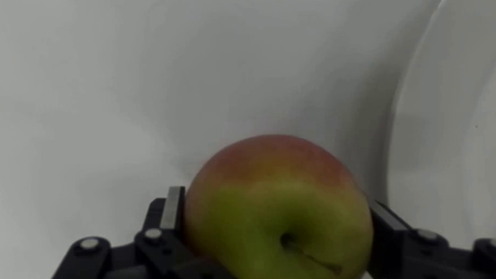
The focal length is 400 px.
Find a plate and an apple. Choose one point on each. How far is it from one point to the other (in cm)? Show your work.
Plate: pixel (466, 137), depth ≈ 19.2 cm
Apple: pixel (277, 213), depth ≈ 12.6 cm
Gap across the image ≈ 10.8 cm
Depth gap = 19.2 - 12.6 = 6.6 cm
Total distance = √(gap across the image² + depth gap²) = √(10.8² + 6.6²) = 12.7 cm
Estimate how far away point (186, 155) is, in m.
0.20
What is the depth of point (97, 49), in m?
0.19
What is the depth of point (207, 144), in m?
0.20
